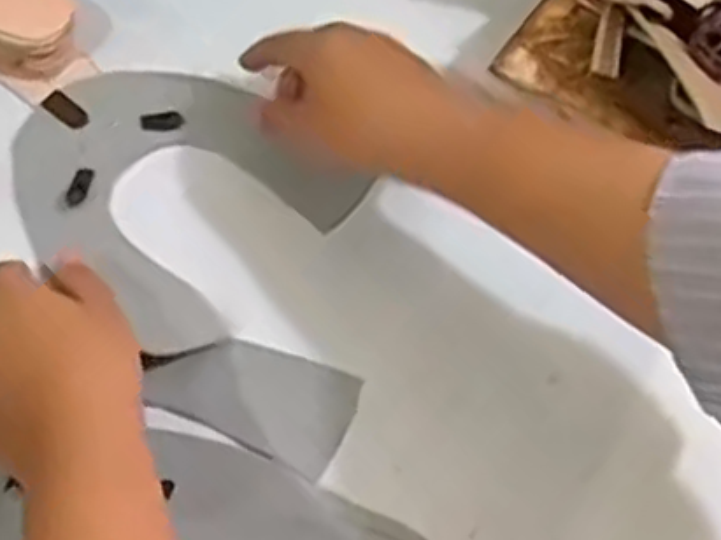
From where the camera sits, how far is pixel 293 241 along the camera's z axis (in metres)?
0.51

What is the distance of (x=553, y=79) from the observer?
49.3 centimetres

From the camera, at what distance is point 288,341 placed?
19.31 inches

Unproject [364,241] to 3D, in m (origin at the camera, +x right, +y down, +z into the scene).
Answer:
(0.002, -0.014, 0.511)

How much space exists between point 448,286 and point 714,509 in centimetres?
14.8

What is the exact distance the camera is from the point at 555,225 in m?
0.42

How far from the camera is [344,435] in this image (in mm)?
470

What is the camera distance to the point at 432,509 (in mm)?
458

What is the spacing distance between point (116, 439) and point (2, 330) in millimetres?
78

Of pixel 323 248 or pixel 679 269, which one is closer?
pixel 679 269

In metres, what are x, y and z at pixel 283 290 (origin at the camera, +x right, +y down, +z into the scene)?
(-0.037, 0.009, 0.502)

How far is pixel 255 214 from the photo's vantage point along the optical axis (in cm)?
51.8

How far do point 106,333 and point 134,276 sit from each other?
73 mm

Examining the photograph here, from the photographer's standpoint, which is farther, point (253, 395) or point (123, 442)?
point (253, 395)

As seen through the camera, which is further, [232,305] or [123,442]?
[232,305]

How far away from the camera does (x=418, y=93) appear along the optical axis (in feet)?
1.44

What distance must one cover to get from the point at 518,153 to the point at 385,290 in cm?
11.1

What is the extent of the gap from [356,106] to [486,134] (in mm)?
59

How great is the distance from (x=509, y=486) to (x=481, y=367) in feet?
0.17

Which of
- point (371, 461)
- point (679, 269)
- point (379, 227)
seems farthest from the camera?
point (379, 227)

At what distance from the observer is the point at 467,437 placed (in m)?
0.47

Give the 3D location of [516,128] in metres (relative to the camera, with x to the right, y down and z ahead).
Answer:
(0.062, -0.056, 0.419)

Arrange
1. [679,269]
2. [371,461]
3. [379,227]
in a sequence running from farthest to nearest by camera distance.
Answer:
[379,227] → [371,461] → [679,269]
